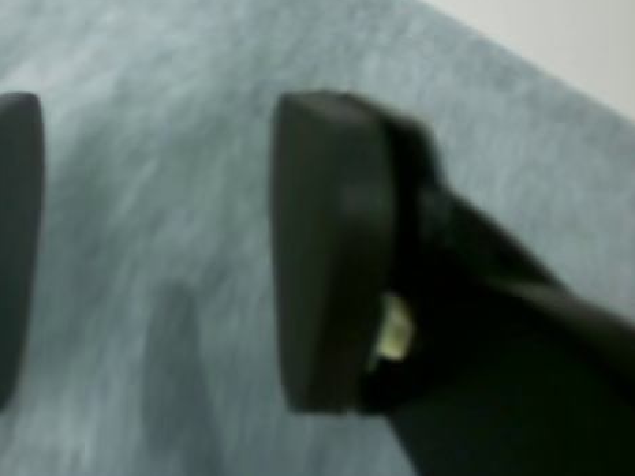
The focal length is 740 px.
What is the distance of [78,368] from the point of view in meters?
0.18

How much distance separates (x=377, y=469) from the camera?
0.743ft

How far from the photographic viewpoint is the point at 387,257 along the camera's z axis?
0.287 feet

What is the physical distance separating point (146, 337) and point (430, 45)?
5.59 inches

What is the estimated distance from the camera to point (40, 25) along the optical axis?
0.18m

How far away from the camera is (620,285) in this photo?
0.30m

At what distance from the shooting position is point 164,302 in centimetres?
19.6

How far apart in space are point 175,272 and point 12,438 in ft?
0.19

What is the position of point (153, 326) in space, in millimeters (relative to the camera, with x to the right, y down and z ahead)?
(-44, 23, 194)

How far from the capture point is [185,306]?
19.9 centimetres

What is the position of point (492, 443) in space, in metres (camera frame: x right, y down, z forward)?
(0.017, 0.021, 0.082)

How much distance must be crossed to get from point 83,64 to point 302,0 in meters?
0.08

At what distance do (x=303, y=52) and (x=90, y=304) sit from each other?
0.10 m

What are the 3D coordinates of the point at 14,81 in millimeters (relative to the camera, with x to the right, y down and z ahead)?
(-78, -40, 178)

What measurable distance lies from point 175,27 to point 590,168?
16.9 cm

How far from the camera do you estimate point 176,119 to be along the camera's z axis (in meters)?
0.20

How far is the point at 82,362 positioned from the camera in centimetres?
18.2

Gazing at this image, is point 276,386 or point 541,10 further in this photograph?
point 541,10

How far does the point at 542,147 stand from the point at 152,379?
169 millimetres

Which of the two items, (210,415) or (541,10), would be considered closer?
(210,415)
